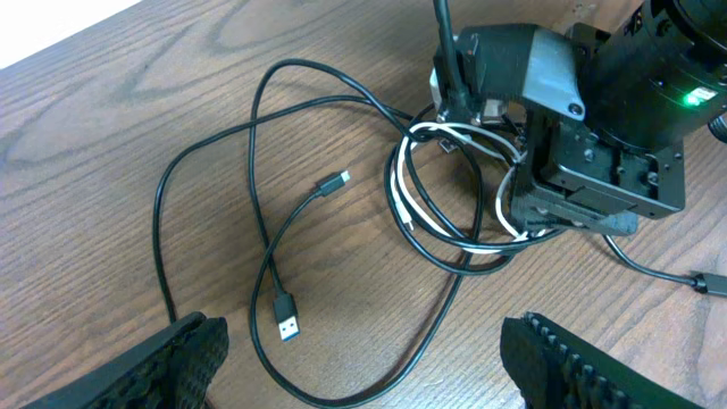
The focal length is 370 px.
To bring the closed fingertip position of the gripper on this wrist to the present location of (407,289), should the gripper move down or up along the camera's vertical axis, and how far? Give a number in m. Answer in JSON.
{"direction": "down", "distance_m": 0.027}

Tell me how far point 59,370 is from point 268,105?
24.7cm

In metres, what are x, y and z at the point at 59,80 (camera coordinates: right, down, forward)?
(-0.284, -0.115, 0.337)

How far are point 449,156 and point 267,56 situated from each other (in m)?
0.197

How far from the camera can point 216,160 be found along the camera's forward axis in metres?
0.306

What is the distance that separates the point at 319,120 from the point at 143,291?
190mm

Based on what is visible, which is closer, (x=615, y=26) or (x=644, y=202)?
(x=644, y=202)

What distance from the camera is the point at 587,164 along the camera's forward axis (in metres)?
0.172

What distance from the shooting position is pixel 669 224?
28.9 centimetres

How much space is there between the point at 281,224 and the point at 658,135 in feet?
0.774

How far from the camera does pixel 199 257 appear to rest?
274 millimetres

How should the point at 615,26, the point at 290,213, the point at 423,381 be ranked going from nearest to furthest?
1. the point at 423,381
2. the point at 290,213
3. the point at 615,26

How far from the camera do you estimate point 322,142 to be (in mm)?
315

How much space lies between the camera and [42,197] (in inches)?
11.49

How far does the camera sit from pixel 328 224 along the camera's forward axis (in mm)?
286

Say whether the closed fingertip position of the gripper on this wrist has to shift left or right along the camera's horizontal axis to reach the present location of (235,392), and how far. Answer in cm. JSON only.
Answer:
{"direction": "left", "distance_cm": 8.4}

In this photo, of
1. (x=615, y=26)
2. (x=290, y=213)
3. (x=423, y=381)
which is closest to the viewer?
(x=423, y=381)

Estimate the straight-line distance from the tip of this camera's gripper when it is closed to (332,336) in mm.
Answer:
170

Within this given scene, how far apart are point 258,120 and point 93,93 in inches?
6.23

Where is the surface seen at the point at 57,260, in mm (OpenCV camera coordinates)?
(-230, 42, 272)

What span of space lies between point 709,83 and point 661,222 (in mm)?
196

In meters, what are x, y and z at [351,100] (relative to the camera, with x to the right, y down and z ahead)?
(-0.013, -0.092, 0.328)

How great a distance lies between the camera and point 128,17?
1.209 ft

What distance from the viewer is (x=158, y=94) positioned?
1.090 ft

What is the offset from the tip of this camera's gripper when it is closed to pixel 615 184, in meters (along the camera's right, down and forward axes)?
(0.117, -0.043, 0.076)

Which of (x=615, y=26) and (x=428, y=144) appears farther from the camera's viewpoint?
(x=615, y=26)

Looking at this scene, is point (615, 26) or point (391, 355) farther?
point (615, 26)
